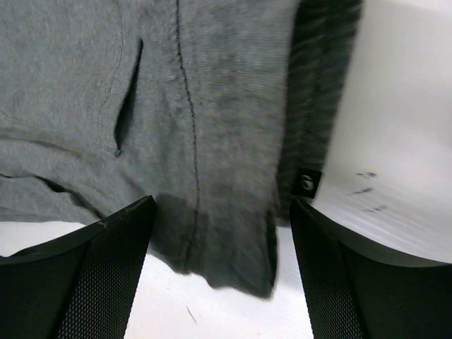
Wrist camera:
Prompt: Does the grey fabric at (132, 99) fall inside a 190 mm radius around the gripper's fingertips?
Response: Yes.

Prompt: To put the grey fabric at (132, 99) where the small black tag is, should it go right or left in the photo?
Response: right

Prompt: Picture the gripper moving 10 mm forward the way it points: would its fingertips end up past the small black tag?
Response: No.

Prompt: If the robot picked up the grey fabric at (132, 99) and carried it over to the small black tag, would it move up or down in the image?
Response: down

